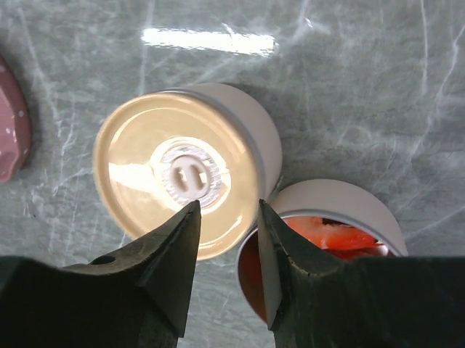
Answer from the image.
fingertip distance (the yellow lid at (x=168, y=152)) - 0.06 metres
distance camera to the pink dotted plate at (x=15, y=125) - 0.30 metres
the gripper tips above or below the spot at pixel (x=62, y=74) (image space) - below
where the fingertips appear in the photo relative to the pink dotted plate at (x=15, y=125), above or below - below
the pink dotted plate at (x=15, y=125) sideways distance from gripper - left by 0.23 metres
